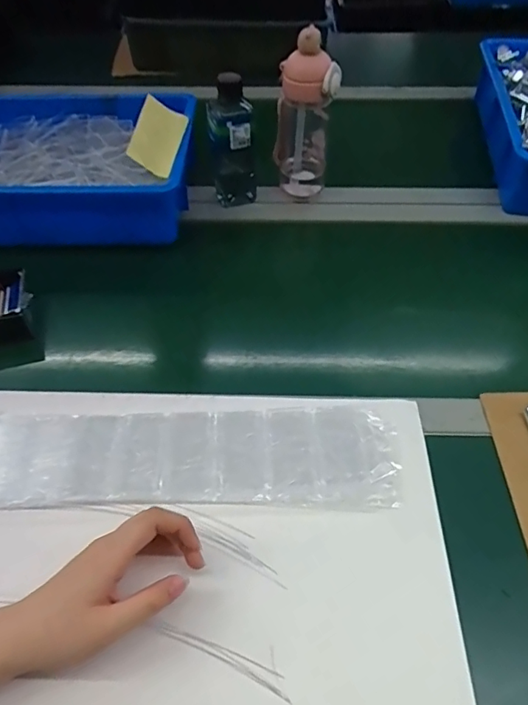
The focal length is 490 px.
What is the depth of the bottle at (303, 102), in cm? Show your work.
Endpoints: (313, 24), (301, 199)
Physical span ≈ 23.7 cm
Apparent span = √((313 - 301)² + (199 - 24)²) = 175 px
Distance = focal length · physical span / apparent span = 490 · 23.7 / 175 = 66.4 cm
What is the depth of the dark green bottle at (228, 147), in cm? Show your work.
Endpoints: (227, 72), (235, 205)
Physical span ≈ 18.3 cm
Apparent span = √((235 - 227)² + (205 - 72)²) = 133 px
Distance = focal length · physical span / apparent span = 490 · 18.3 / 133 = 67.4 cm
